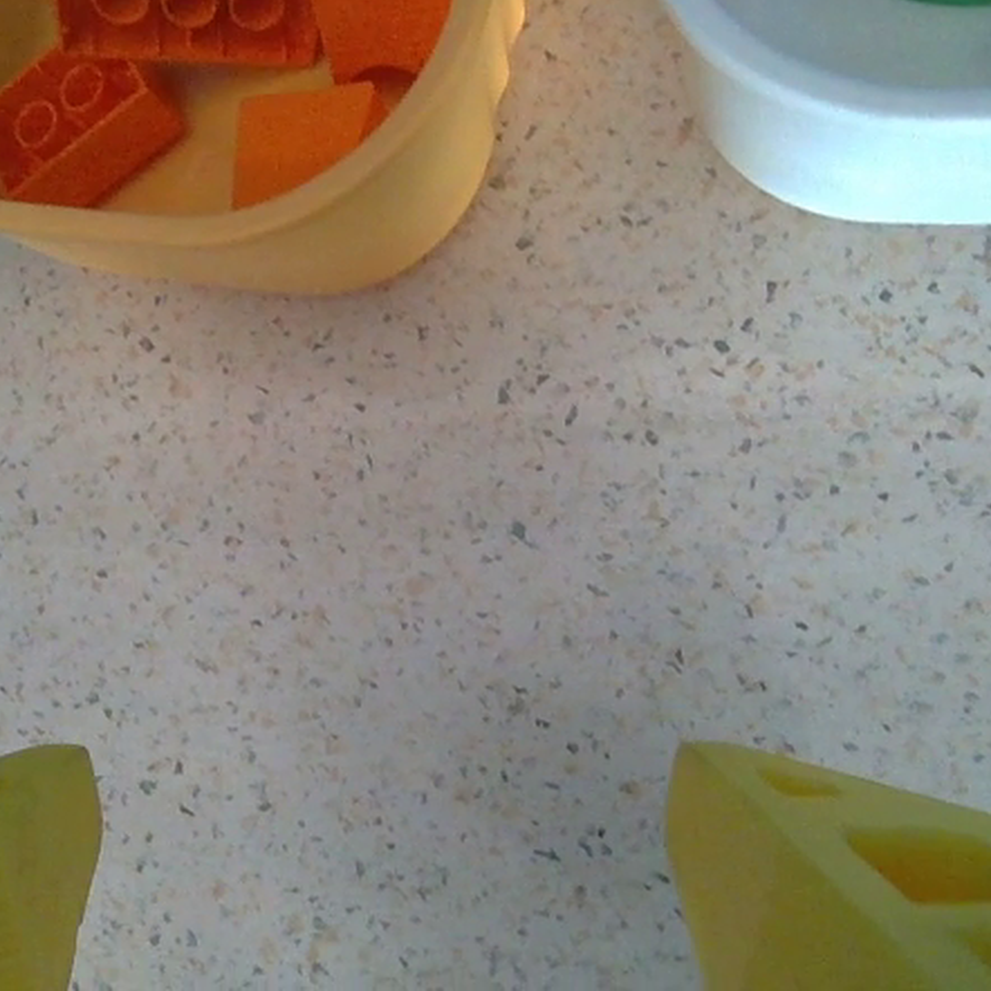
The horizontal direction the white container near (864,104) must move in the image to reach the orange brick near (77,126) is left.
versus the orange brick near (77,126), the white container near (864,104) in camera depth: closer
